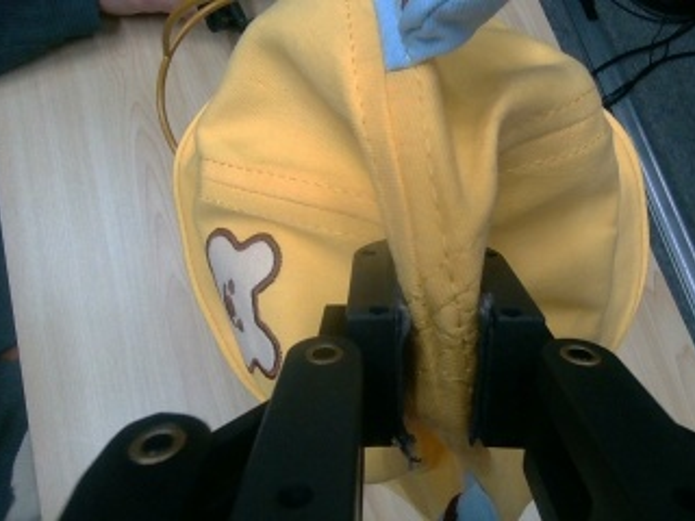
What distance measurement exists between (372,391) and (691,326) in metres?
1.361

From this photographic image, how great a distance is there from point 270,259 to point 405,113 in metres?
0.059

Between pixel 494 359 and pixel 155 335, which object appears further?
pixel 155 335

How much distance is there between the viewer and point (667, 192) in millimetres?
1215

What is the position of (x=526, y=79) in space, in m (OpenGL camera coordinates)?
(0.040, 0.040, -0.103)

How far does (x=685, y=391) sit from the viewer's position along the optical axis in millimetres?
445

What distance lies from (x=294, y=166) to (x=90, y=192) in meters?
0.387

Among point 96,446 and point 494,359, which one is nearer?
point 494,359

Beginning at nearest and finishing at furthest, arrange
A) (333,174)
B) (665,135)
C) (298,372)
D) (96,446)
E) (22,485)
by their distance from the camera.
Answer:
(298,372), (333,174), (96,446), (22,485), (665,135)

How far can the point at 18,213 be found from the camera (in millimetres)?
425

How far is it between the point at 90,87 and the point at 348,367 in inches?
19.48

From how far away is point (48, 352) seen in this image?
400 millimetres

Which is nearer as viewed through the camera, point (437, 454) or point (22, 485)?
point (437, 454)

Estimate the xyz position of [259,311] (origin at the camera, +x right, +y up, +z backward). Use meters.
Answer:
(-0.024, -0.014, -0.131)

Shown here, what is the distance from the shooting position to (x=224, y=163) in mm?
125

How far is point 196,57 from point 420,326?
478 millimetres

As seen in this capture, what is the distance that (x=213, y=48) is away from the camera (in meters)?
0.484

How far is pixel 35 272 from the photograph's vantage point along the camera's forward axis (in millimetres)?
414

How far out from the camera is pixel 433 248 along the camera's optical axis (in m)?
0.084

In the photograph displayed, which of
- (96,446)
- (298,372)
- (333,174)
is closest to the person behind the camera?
(298,372)

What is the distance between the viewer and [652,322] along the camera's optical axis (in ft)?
1.510

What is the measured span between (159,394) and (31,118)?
0.918ft

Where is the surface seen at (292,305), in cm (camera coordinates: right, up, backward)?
(-1.4, -1.2, -12.5)
